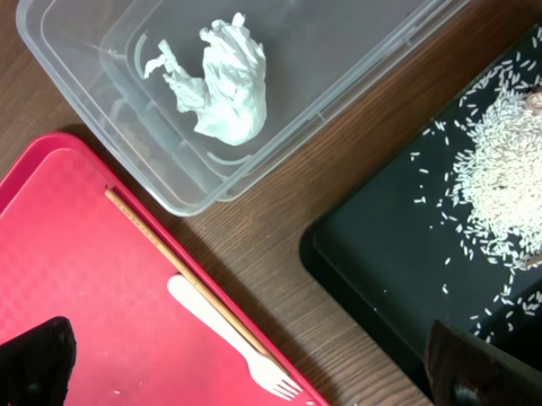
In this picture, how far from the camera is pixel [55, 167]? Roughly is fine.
Close to 35 centimetres.

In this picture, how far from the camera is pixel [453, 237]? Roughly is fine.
Close to 30 centimetres.

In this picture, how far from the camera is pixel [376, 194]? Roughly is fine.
Close to 31 centimetres.

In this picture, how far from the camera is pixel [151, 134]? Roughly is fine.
Close to 32 centimetres.

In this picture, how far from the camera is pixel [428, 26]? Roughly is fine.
Close to 29 centimetres.

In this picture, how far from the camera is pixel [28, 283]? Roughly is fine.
Close to 37 centimetres.

